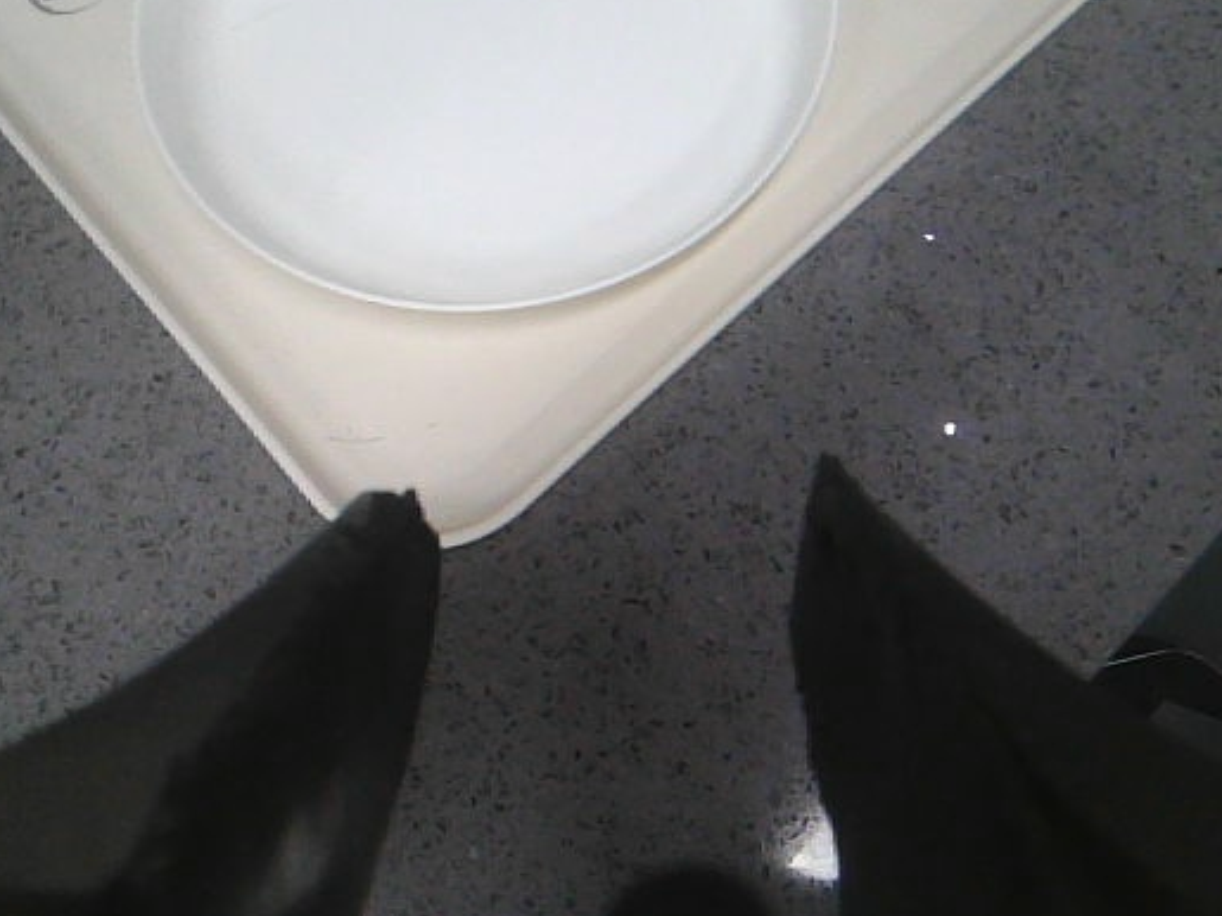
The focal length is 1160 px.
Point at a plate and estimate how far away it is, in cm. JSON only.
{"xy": [475, 53], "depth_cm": 32.1}
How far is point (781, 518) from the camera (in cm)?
27.1
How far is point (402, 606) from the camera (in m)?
0.111
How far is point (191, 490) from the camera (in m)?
0.280
